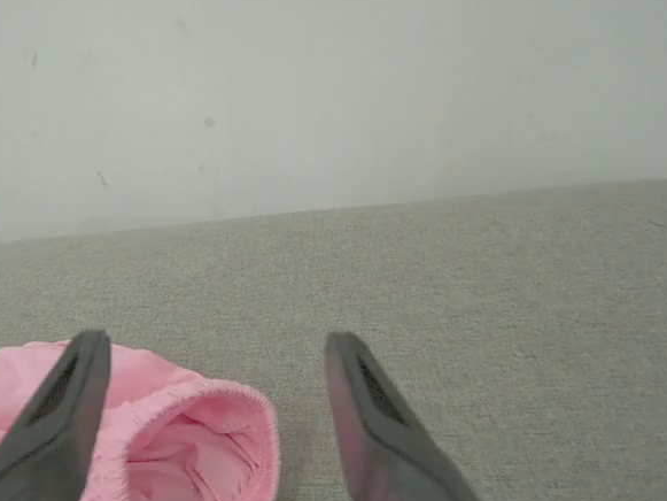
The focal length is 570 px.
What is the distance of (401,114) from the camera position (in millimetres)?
554

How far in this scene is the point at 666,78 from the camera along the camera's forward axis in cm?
55.2

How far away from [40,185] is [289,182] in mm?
268

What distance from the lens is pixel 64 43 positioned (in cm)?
48.7

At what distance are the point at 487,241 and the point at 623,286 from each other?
0.084 meters

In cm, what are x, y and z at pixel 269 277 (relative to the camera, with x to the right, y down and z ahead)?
(-4.2, 1.8, 36.9)

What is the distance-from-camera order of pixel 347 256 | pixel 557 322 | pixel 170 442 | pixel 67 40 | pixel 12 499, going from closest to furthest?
pixel 12 499, pixel 170 442, pixel 557 322, pixel 347 256, pixel 67 40

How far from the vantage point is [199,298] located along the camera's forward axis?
1.150 feet

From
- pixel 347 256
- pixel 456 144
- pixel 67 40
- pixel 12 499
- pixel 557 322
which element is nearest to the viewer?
pixel 12 499

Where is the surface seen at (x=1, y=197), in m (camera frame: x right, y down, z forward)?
(-0.364, -0.060, 0.570)

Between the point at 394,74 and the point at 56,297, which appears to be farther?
the point at 394,74

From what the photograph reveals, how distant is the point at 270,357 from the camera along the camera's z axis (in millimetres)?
300

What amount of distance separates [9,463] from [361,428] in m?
0.050

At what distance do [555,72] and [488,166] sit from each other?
3.84 inches

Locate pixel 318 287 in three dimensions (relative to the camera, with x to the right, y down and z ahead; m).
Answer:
(-0.010, 0.024, 0.357)

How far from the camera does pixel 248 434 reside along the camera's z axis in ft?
0.767

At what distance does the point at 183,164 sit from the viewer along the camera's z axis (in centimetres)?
56.5

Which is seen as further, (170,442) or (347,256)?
(347,256)

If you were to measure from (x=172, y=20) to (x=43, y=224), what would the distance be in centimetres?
27.6

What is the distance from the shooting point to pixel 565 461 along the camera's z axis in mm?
249

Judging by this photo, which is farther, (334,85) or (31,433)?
(334,85)

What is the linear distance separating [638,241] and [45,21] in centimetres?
49.6

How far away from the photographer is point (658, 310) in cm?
33.4
